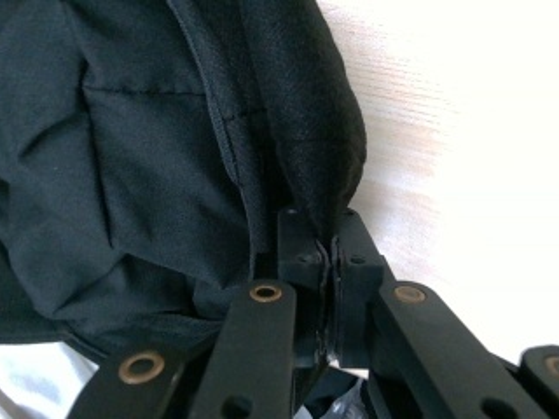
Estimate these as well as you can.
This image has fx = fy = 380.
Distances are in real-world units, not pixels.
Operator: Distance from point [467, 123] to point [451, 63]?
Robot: ~2.5 cm
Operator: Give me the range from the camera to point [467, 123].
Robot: ~15.5 cm
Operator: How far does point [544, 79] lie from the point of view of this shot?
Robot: ~14.2 cm
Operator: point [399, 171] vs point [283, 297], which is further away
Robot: point [399, 171]
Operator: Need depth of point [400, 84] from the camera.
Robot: ~15.9 cm
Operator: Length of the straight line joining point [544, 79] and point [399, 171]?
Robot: ~6.3 cm
